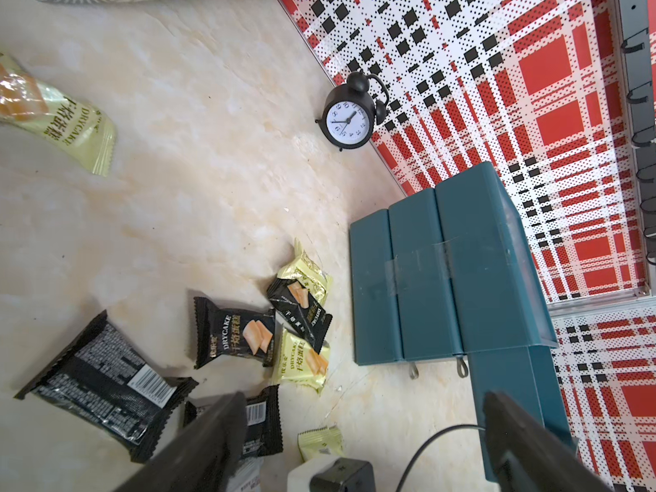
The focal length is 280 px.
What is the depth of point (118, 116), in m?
0.239
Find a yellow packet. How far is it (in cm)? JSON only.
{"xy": [69, 119], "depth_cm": 19.1}
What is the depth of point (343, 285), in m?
0.415
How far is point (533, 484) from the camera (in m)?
0.071
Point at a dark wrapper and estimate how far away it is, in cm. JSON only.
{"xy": [99, 381], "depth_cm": 17.4}
